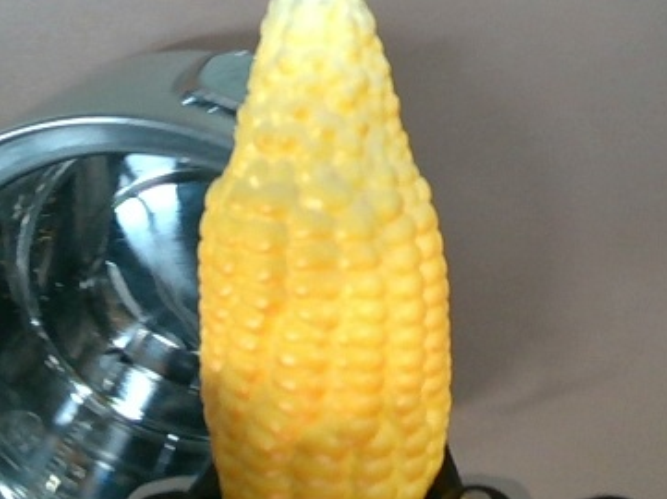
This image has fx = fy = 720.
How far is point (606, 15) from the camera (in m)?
0.36
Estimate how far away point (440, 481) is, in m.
0.12
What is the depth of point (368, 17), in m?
0.12
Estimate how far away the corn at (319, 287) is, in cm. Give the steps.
Real size ≈ 3.9 cm
Edges: (201, 291), (445, 284)
Size in the image = √((445 - 201)² + (291 - 284)²) = 244 px
Distance = focal length × real size / size in the image = 720 × 3.9 / 244 = 11.5 cm
